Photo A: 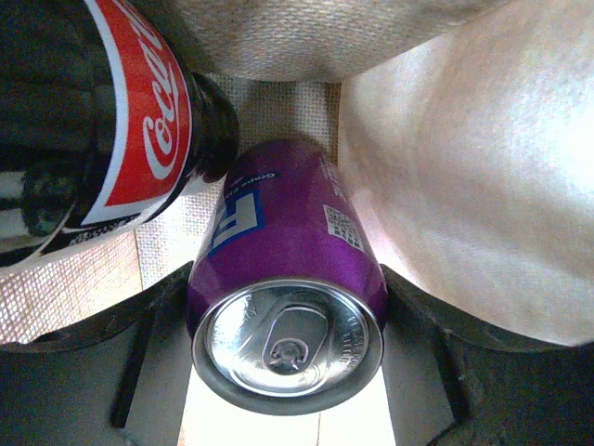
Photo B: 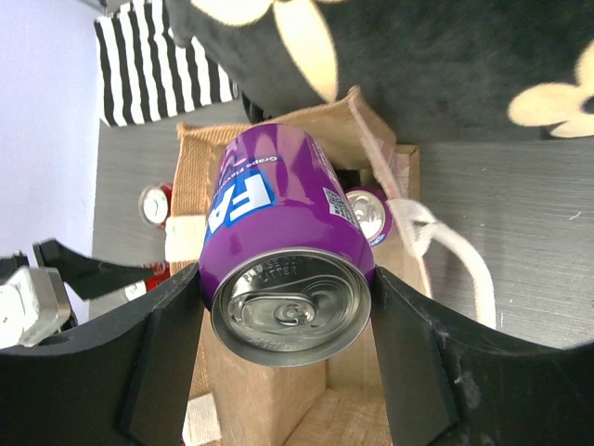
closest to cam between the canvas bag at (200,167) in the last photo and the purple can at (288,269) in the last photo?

purple can

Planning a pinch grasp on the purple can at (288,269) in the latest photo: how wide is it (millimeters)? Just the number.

60

